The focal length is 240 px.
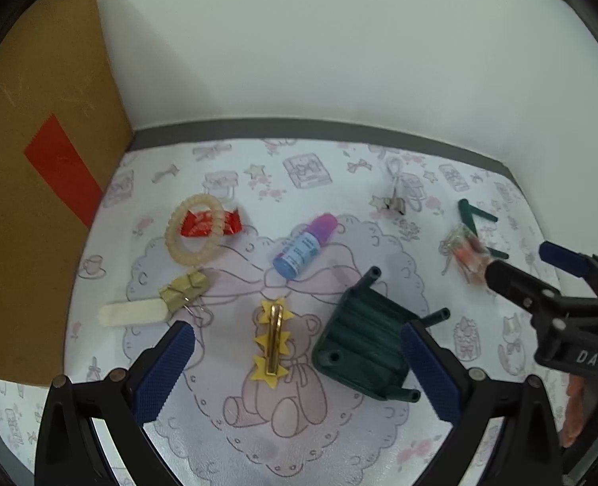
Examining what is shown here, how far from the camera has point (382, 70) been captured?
0.685 feet

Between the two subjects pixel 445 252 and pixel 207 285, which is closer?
pixel 207 285

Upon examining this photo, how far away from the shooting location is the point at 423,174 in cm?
24.3

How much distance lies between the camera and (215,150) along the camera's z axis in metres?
0.227

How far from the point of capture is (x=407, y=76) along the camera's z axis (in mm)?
211

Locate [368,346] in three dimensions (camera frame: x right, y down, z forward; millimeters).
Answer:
(46, 69, 147)

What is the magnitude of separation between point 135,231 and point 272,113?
0.200 meters

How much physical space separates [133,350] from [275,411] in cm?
10.7

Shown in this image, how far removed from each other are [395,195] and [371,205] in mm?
32

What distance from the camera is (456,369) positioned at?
0.064 meters

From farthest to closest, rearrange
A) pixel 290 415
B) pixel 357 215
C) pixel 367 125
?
pixel 367 125 → pixel 357 215 → pixel 290 415

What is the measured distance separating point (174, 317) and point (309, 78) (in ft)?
0.858

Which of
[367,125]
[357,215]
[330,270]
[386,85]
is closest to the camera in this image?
[330,270]

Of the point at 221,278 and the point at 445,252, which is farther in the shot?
the point at 445,252

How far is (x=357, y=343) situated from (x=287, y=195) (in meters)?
0.130

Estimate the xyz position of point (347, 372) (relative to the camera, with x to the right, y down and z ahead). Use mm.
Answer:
(31, 81, 136)

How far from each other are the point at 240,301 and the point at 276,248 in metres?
0.047

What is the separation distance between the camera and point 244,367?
0.137 m

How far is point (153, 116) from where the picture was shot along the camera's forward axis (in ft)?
0.773

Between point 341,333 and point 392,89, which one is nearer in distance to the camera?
point 341,333

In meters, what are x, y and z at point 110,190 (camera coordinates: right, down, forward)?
(-0.194, -0.056, 0.193)

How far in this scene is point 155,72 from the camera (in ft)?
0.604

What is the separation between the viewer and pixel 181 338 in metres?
0.092
